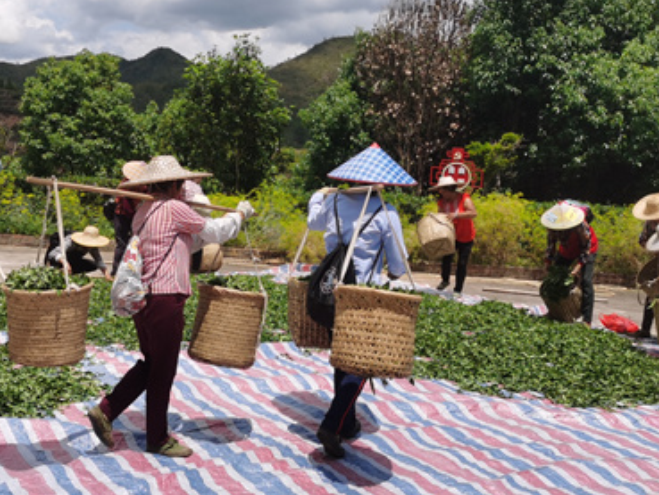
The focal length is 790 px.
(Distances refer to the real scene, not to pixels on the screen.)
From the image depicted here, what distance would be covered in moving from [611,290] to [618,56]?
1204 cm

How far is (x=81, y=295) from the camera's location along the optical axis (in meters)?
4.28

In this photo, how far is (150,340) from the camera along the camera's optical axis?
176 inches

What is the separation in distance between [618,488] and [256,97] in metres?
19.2

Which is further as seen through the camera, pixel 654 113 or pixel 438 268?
pixel 654 113

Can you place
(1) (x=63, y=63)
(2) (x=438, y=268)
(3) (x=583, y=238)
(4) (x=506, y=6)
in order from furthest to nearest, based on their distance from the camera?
1. (1) (x=63, y=63)
2. (4) (x=506, y=6)
3. (2) (x=438, y=268)
4. (3) (x=583, y=238)

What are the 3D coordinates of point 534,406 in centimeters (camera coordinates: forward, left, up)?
(615, -153, -118)

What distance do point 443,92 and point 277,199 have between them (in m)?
9.97

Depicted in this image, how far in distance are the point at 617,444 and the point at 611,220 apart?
37.3 feet

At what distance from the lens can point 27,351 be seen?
4186 millimetres

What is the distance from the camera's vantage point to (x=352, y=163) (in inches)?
197

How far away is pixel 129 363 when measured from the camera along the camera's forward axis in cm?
642

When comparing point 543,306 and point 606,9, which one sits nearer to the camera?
point 543,306

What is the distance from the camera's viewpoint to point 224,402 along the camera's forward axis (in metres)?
5.75

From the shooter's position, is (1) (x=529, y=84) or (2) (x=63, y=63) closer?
(1) (x=529, y=84)

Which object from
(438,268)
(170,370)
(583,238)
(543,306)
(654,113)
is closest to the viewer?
(170,370)

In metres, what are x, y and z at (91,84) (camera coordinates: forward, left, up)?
(32.64, 10.08, 6.89)

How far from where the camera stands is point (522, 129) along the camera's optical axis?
81.5ft

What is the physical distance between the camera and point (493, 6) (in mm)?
23963

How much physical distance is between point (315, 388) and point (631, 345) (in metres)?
3.76

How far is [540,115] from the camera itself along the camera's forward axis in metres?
23.3

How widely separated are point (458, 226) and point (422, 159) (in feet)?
46.6

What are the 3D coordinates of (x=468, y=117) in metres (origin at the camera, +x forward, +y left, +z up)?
(25.40, -4.45, 4.19)
